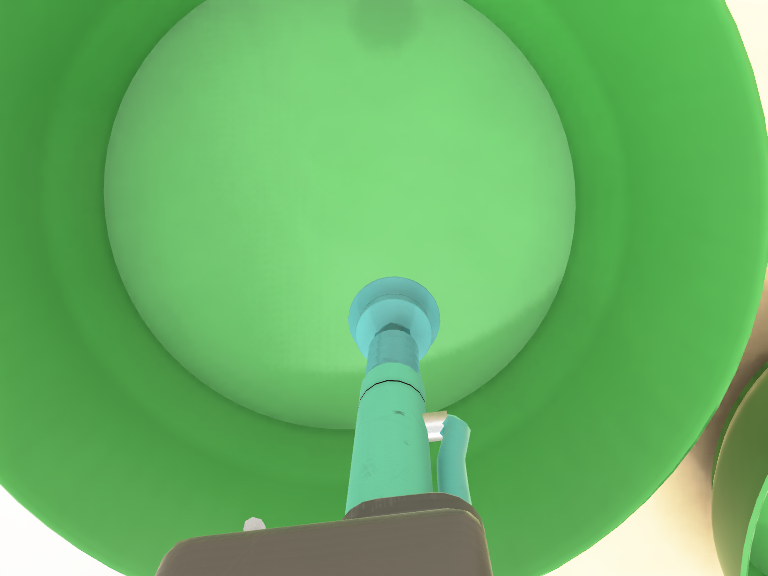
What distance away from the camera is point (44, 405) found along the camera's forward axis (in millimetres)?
322

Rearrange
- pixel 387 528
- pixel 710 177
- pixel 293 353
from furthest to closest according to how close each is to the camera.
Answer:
pixel 293 353 → pixel 710 177 → pixel 387 528

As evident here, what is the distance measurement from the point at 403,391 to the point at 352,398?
9.34 inches

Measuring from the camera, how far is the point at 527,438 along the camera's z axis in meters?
0.353

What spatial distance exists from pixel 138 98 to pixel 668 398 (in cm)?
30.4

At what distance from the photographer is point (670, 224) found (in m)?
0.296

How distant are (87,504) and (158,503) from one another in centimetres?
3.5

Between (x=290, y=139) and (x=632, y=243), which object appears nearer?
(x=632, y=243)

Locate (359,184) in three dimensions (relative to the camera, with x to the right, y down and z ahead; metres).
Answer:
(-0.013, -0.057, 0.352)

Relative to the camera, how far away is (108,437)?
0.341 meters

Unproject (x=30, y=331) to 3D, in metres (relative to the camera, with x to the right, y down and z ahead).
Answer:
(-0.178, 0.022, 0.324)

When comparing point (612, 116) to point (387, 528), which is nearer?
point (387, 528)

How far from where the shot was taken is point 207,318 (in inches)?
14.93

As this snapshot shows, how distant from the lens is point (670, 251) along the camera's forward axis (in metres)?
0.298

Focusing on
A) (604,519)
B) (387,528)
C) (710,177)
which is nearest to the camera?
(387,528)

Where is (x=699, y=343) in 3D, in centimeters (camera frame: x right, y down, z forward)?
(13.9, 2.4, 28.3)

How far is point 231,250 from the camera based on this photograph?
1.200ft

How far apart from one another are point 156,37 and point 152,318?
15.6 cm

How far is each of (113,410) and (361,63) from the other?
0.228 meters

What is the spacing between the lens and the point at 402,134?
13.53 inches

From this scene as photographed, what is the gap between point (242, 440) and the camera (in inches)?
15.12

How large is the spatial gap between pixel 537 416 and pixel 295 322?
148 mm

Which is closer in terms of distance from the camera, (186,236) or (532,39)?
(532,39)
